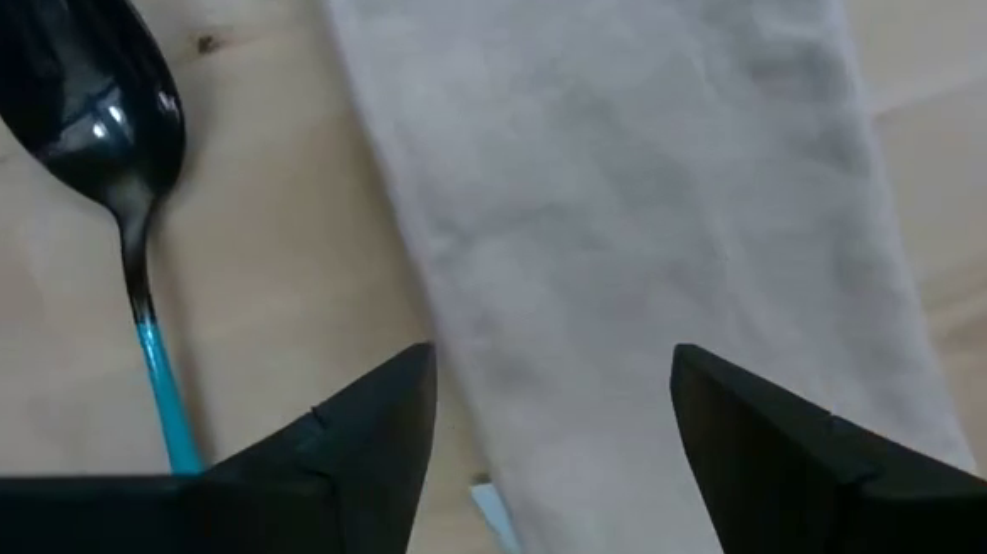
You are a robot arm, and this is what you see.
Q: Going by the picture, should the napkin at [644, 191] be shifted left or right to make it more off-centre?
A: right
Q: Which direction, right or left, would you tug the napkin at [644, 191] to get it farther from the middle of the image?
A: right
